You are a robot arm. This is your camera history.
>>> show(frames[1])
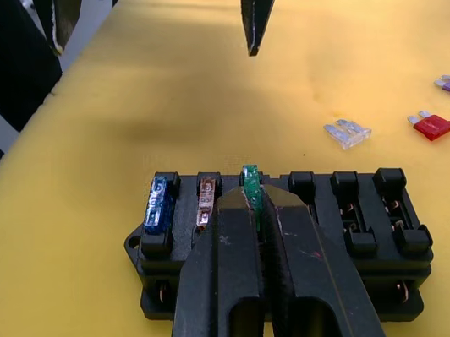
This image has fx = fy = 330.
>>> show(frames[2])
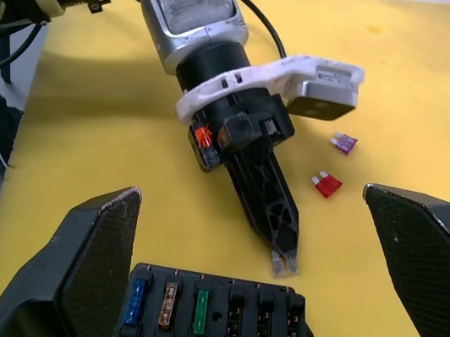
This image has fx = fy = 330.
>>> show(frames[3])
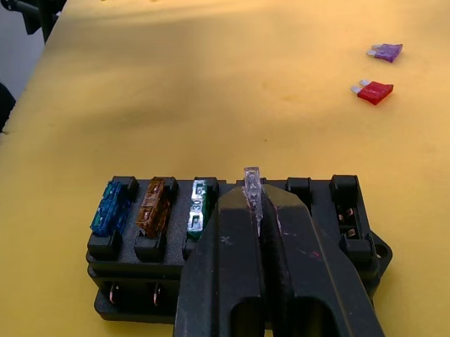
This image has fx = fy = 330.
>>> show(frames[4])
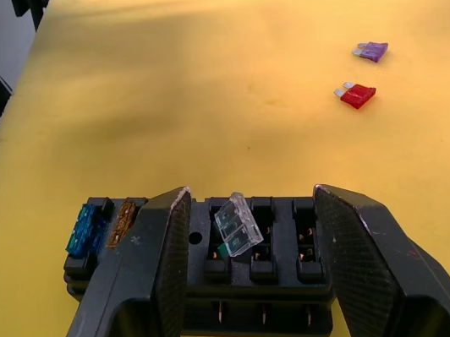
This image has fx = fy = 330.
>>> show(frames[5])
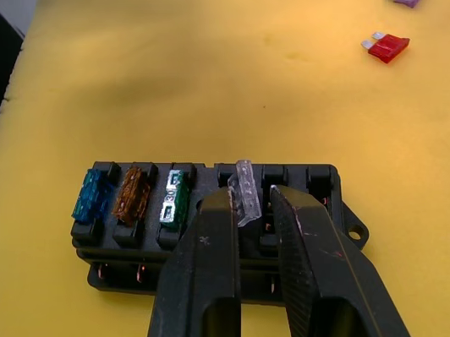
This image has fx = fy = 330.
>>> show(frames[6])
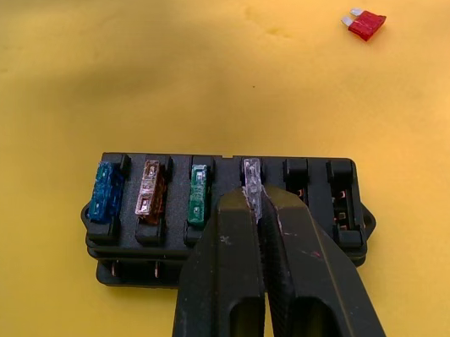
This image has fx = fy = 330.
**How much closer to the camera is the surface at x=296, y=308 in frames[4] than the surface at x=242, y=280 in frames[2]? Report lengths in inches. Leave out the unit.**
2.9

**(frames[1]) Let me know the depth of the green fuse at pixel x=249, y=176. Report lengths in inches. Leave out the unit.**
4.2

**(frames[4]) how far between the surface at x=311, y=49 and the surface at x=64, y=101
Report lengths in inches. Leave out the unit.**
6.7

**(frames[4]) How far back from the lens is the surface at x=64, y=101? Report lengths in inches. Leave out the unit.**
8.6

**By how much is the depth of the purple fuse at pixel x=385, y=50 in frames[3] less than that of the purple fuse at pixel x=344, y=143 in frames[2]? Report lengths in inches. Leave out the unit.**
2.1

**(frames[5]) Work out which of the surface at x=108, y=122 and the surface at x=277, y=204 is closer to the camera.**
surface at x=277, y=204

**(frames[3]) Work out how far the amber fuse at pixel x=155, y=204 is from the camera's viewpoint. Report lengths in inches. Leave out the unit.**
4.5

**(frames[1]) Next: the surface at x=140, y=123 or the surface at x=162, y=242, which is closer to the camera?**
surface at x=162, y=242

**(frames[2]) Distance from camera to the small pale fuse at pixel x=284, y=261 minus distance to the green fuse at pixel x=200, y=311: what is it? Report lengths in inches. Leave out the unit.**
2.0

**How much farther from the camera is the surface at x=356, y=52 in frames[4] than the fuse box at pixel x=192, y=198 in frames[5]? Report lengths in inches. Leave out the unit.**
4.1

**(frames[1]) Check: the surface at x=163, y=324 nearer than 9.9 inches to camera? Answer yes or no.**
Yes

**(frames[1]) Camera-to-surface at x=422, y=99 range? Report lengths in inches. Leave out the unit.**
7.7

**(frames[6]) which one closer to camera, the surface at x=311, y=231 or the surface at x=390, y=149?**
surface at x=311, y=231

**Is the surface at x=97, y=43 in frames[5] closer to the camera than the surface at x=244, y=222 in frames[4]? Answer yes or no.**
No

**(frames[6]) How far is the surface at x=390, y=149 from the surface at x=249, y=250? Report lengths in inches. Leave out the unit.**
4.4

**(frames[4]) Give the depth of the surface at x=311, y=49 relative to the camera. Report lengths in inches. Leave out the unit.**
9.1

